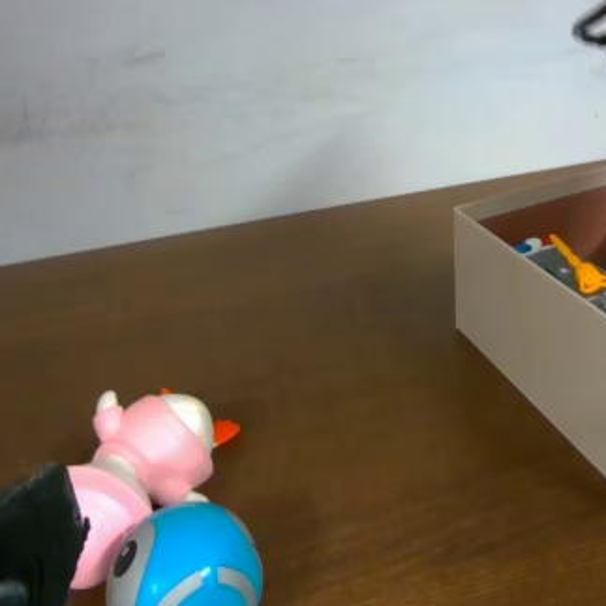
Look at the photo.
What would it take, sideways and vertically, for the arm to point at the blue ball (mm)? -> 69mm to the left, 120mm down
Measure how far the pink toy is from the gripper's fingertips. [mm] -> approx. 237mm
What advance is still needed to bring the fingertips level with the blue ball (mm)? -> approx. 81mm
